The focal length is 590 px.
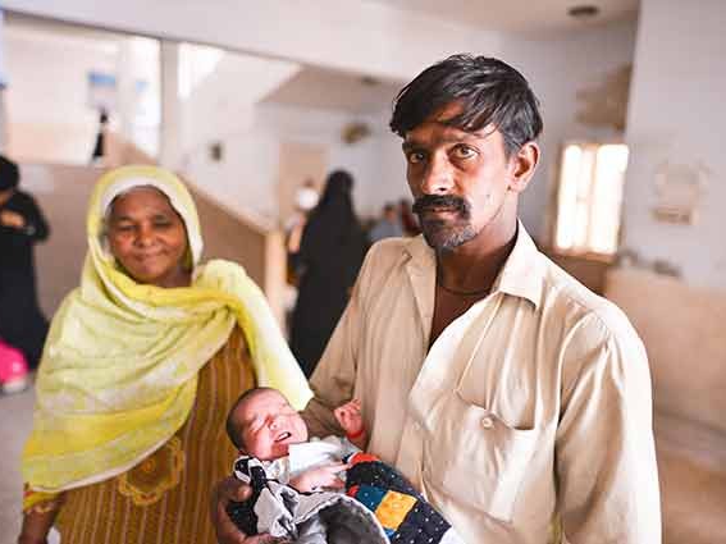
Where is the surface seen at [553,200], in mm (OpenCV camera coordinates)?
(2160, -811, 6746)

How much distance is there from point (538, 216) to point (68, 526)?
6.16 meters

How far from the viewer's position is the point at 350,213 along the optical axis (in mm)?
4144

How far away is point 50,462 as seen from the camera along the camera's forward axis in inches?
62.8

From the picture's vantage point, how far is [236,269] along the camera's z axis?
1926mm

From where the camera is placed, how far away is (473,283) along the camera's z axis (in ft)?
3.81

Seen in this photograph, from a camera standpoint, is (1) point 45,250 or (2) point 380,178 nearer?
(1) point 45,250

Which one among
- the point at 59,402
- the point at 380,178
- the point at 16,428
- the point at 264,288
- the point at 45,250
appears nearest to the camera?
the point at 59,402

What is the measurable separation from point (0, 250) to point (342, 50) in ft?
10.5

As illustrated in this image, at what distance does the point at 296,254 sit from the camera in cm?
425

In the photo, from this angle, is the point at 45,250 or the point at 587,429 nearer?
the point at 587,429

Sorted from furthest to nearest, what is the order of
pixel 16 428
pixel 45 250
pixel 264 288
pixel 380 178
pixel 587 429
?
pixel 380 178 → pixel 45 250 → pixel 264 288 → pixel 16 428 → pixel 587 429

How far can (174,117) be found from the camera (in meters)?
5.70

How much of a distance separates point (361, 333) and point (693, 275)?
3914mm

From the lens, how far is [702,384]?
4338mm

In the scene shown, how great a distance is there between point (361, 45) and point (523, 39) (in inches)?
84.4

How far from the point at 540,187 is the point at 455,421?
248 inches

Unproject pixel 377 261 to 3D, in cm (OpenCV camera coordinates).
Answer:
(3, -2, 132)

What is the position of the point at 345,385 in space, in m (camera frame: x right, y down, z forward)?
(-0.04, 0.27, 1.38)

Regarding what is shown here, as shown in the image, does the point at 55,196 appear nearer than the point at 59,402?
No

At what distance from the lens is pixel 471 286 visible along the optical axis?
1.16 meters

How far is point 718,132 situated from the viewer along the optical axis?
4.19 m

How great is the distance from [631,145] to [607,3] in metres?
1.47
